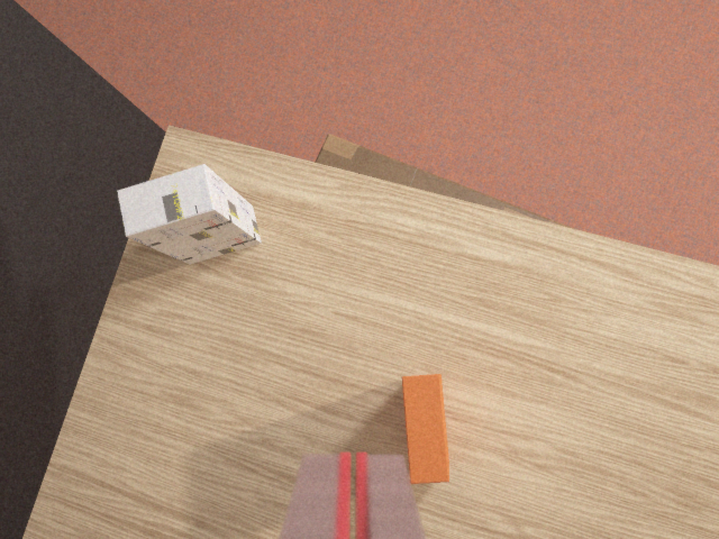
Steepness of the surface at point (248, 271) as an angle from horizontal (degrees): 0 degrees
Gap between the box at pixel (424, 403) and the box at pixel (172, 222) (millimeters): 165 mm
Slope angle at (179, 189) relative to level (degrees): 0 degrees
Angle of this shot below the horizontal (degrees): 78 degrees
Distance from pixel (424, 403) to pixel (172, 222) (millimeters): 206 mm
